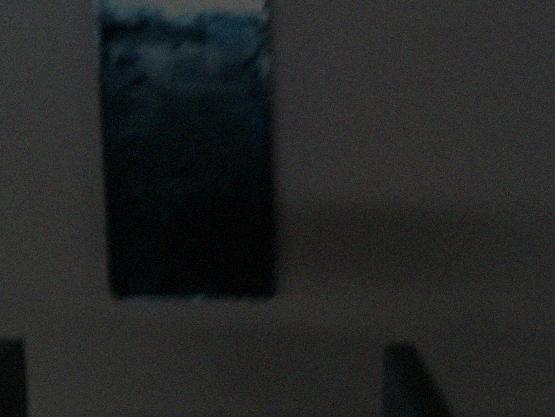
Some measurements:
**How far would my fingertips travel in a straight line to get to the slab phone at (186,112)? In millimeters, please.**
117 mm.

